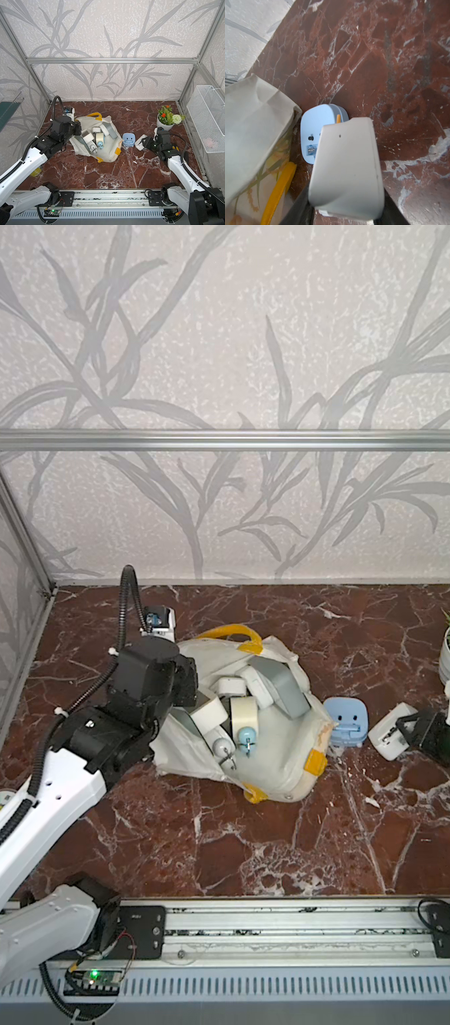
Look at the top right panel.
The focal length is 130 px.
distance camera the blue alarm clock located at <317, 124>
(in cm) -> 20.9 cm
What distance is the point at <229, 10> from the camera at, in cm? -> 43.5 cm
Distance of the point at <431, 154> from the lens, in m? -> 0.138 m
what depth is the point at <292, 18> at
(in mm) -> 395 mm
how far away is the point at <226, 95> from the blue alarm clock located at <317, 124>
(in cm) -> 17.9 cm
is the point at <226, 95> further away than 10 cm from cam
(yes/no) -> yes
